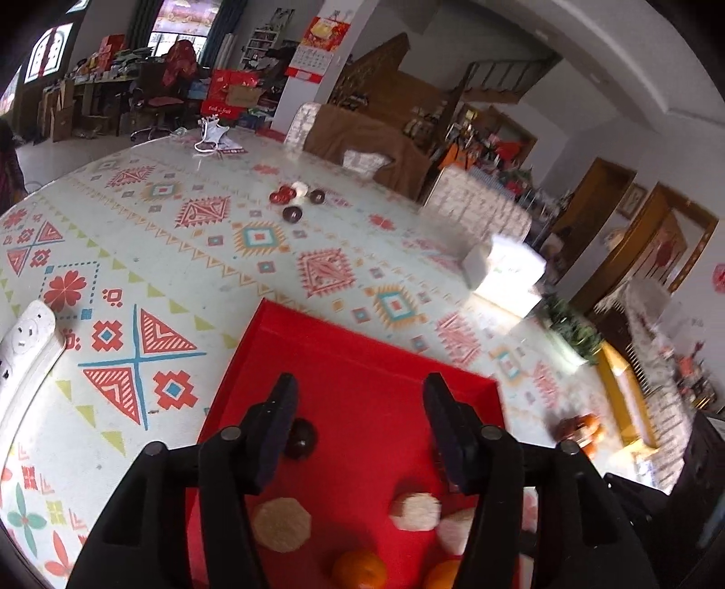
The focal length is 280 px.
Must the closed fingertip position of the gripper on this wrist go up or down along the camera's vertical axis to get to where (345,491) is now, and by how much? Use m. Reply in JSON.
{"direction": "down", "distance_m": 0.092}

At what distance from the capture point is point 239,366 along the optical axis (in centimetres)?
18.3

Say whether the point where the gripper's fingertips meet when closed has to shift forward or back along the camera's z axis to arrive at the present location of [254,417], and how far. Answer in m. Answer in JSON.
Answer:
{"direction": "back", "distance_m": 0.048}

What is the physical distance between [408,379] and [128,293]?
276 millimetres

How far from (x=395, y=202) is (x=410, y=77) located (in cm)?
432.4

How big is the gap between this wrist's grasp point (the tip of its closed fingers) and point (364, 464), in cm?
9.6

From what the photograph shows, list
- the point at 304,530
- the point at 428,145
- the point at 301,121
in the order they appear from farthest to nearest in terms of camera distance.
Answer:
the point at 428,145 → the point at 301,121 → the point at 304,530

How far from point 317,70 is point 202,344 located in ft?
8.476

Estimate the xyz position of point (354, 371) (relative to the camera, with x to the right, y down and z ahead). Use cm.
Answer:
(-0.6, 5.7, 23.7)

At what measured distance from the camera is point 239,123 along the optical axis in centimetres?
191.3

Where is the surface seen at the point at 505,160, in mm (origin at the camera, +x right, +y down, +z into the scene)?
(1639, -1651, 2562)

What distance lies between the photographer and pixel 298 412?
0.190 metres

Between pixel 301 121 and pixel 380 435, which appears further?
pixel 301 121

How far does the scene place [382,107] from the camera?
10.038 feet

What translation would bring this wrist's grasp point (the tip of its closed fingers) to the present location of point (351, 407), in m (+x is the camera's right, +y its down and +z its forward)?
(-0.008, 0.046, 0.081)

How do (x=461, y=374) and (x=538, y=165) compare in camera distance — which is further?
(x=538, y=165)

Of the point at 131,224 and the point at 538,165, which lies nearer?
the point at 131,224

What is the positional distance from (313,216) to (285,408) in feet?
1.179

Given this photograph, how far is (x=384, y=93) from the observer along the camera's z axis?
3112 millimetres

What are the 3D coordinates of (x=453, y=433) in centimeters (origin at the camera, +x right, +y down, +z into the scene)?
(2.9, 4.0, 7.7)

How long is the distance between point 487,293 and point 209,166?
1.786ft

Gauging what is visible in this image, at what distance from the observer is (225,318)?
22.2 centimetres

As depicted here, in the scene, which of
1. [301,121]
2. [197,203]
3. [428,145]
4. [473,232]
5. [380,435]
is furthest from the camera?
[428,145]

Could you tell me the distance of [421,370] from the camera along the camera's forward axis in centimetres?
24.6

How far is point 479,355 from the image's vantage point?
0.334 meters

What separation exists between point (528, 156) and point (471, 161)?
7.704 feet

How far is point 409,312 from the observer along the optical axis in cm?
33.4
